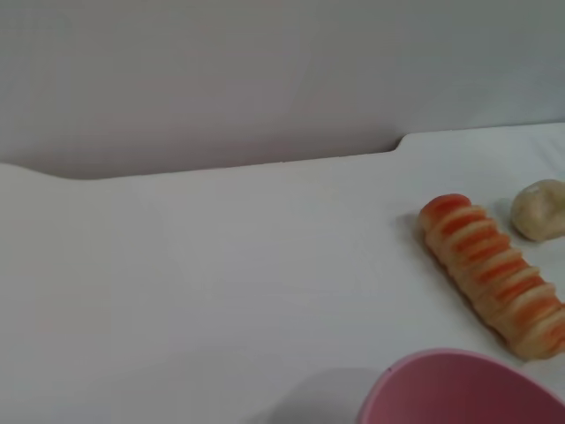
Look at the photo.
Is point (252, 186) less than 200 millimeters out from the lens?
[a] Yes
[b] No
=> b
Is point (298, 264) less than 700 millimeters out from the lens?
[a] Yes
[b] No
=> a
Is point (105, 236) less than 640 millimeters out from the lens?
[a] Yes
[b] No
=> a
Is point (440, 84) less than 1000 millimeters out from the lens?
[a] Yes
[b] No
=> a
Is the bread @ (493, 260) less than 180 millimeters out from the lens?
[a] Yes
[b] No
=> b
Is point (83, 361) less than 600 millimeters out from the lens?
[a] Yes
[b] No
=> a
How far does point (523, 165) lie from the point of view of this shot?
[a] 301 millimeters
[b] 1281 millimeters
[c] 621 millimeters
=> c
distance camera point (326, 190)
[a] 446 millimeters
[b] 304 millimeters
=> a
